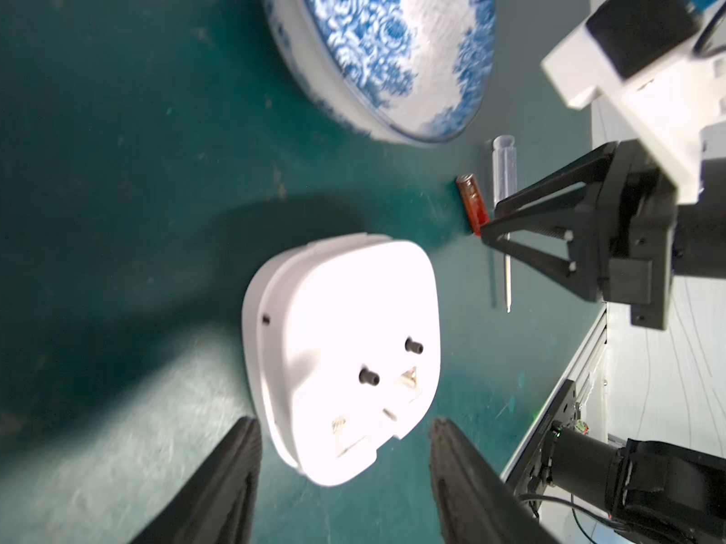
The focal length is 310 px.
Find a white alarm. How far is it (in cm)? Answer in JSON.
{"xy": [338, 348], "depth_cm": 11.9}
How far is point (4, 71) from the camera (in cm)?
8.3
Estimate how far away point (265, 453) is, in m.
0.141
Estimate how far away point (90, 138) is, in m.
0.096
